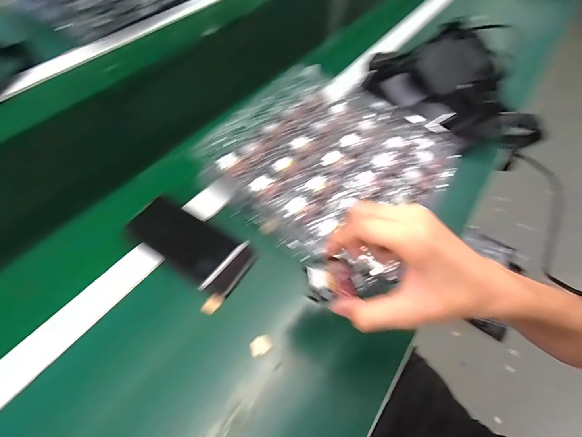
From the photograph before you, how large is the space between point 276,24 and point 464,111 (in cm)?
109.7

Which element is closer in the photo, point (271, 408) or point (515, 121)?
point (271, 408)

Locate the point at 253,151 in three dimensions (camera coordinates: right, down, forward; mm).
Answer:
(-52, -94, 437)

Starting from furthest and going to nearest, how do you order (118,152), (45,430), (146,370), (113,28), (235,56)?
(235,56) → (118,152) → (113,28) → (146,370) → (45,430)

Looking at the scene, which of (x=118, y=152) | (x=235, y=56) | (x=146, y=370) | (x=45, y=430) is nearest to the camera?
(x=45, y=430)

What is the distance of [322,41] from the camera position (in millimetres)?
1479

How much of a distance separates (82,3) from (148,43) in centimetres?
15.4

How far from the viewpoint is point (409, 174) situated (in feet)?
1.44

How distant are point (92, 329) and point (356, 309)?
46.6cm

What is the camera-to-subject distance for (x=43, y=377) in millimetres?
423

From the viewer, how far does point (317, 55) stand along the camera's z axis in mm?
1509

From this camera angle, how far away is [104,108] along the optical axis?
0.79 m

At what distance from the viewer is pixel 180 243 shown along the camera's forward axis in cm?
39.3

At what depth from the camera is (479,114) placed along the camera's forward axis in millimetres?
514

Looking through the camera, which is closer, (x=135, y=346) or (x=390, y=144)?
(x=390, y=144)

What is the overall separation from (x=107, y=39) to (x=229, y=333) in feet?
2.24

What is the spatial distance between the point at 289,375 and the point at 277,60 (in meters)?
1.38

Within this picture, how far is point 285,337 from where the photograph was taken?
1.600 ft

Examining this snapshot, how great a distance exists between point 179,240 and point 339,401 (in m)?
0.33

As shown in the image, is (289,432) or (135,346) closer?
(289,432)

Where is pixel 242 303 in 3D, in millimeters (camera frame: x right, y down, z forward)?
(-99, 175, 643)

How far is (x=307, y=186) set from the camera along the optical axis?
0.42 m

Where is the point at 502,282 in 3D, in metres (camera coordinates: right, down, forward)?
(0.177, 0.053, 0.262)
